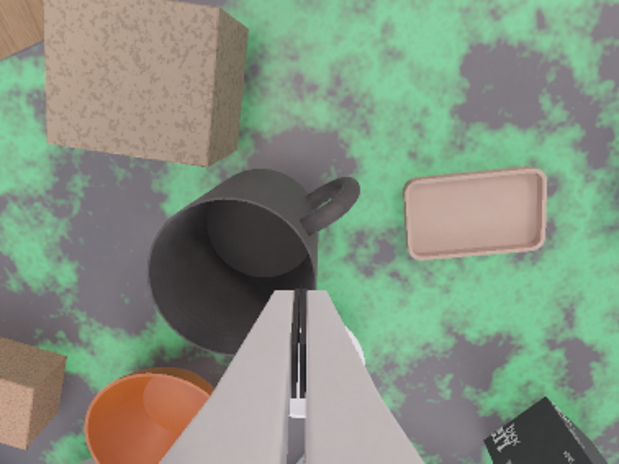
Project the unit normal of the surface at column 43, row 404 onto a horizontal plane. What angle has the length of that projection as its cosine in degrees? About 0 deg
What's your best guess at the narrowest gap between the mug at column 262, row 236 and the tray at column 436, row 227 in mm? About 41mm
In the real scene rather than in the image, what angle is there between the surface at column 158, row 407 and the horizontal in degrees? About 0 deg
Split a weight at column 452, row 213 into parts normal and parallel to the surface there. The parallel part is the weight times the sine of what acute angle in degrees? About 0 deg
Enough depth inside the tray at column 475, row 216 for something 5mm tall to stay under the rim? Yes
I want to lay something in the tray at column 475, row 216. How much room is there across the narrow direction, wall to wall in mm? About 49mm
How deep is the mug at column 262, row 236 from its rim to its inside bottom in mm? About 92mm
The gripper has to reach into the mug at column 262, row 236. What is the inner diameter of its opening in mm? About 80mm
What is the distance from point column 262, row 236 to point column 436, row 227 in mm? About 116mm
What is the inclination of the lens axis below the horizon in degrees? About 72 deg
